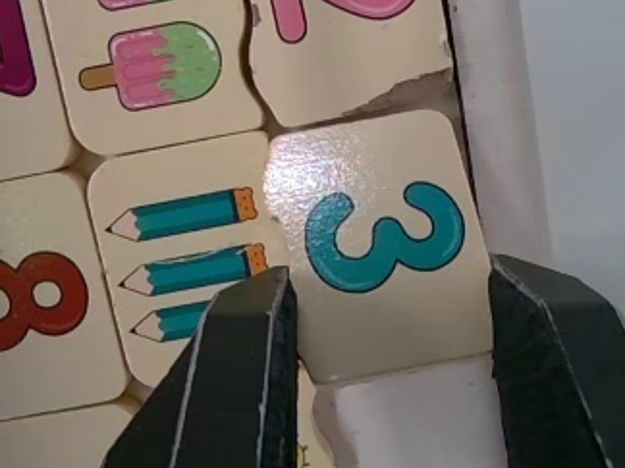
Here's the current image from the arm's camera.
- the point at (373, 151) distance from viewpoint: 100 millimeters
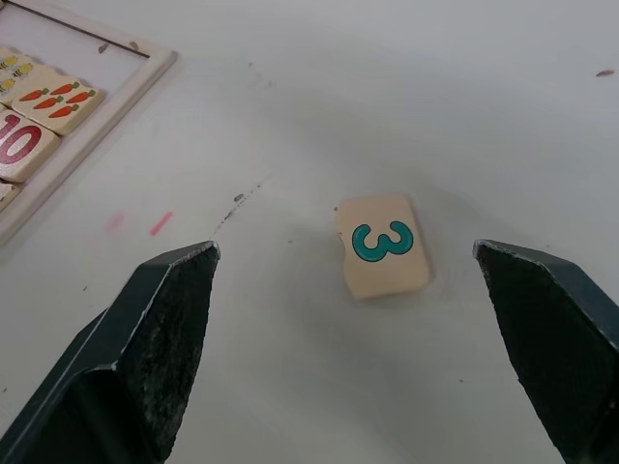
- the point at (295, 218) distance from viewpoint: 144 millimeters
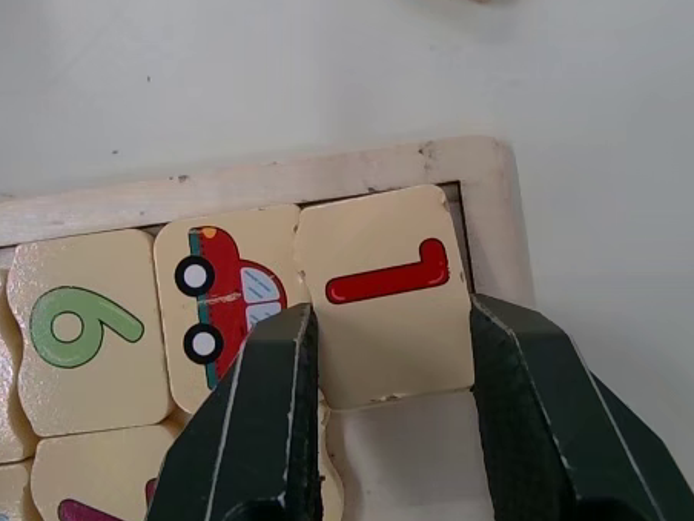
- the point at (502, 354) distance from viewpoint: 83 millimeters
